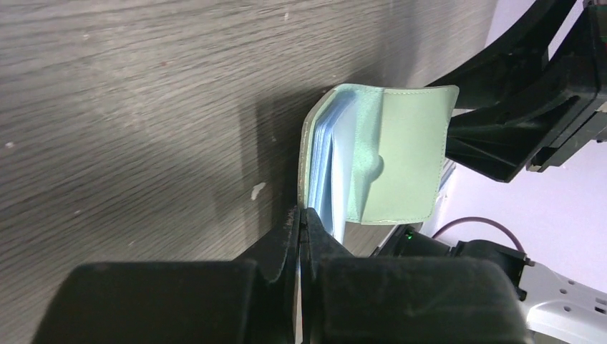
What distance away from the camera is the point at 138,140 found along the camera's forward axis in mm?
100

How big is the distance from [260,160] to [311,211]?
0.129ft

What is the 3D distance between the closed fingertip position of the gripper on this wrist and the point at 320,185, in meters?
0.017

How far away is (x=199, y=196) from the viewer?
0.423 feet

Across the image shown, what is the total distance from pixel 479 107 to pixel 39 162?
0.849 feet

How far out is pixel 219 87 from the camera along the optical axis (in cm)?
11.8

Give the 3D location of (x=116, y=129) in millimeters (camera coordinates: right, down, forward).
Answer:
(-57, -14, 93)

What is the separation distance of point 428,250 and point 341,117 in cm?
31.8

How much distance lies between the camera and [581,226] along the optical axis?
0.562m

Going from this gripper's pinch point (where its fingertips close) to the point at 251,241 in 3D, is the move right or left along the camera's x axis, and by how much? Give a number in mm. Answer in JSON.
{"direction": "left", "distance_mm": 26}

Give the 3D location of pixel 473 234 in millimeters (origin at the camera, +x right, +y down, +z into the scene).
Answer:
(385, 137, 694)

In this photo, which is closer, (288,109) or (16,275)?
(16,275)

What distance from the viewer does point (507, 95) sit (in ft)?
0.703

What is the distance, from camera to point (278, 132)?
0.156 meters

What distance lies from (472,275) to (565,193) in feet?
2.277

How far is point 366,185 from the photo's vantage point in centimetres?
20.9

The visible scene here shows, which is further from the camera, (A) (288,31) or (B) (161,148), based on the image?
(A) (288,31)

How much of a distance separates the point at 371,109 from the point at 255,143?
81 mm

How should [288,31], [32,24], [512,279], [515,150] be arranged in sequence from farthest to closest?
[512,279] → [515,150] → [288,31] → [32,24]

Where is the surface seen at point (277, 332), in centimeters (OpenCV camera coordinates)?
(-0.5, 3.1, 6.0)

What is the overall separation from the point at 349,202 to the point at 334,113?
75mm

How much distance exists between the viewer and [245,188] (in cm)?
15.0

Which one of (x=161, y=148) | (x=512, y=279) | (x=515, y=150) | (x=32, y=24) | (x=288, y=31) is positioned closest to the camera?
(x=32, y=24)

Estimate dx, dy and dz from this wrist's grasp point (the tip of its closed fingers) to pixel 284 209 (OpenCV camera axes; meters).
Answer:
(-0.009, 0.003, 0.034)

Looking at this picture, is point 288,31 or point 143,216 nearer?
point 143,216

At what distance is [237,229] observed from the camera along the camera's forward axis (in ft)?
0.509

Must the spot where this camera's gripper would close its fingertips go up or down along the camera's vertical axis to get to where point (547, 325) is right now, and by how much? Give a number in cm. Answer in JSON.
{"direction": "down", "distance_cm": 13.9}
